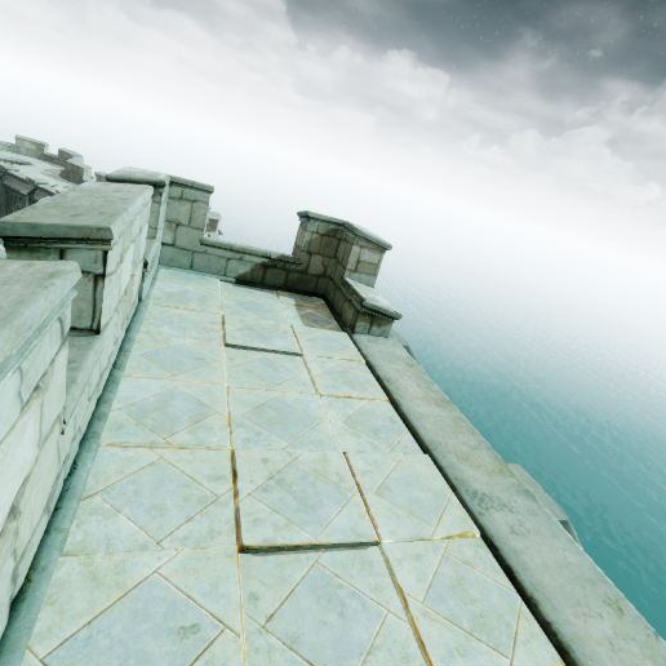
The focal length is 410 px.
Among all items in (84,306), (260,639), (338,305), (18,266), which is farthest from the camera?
(338,305)

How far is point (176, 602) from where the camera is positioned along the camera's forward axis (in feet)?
6.86

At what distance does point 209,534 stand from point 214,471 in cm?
51

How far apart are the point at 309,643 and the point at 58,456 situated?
62.6 inches

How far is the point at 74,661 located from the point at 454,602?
1943mm

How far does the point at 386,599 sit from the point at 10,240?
3106 mm

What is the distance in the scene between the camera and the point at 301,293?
715 centimetres

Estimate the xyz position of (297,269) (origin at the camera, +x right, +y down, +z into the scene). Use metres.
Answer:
(-0.59, -1.10, 7.03)

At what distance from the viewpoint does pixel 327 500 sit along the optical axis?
2.95m

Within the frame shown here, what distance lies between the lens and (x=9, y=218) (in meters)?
2.61

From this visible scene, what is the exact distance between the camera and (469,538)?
299 cm

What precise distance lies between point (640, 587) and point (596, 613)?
52178 millimetres

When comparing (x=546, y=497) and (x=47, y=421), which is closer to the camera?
(x=47, y=421)

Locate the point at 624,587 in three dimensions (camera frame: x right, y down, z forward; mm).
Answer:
(28069, 24484, 39501)

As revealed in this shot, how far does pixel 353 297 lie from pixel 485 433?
6065cm

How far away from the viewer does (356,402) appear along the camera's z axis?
437cm

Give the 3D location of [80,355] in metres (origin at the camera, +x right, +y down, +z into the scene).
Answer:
(-1.62, 0.14, 2.73)

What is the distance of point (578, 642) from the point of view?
2404 mm

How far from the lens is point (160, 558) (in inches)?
89.3

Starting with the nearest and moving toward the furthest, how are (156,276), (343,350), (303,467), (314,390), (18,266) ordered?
1. (18,266)
2. (303,467)
3. (314,390)
4. (343,350)
5. (156,276)

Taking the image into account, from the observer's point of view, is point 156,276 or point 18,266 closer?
point 18,266

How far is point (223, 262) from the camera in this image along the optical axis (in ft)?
21.8

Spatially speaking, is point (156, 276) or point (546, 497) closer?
point (546, 497)
